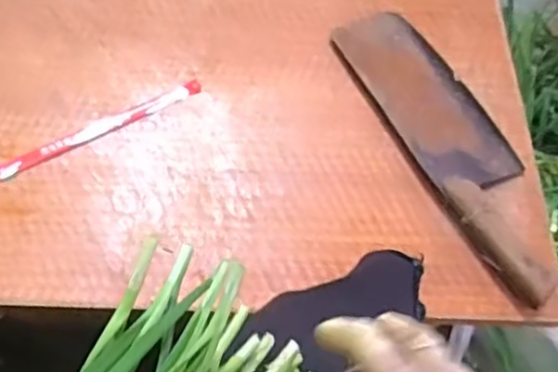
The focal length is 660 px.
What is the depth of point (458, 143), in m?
0.541
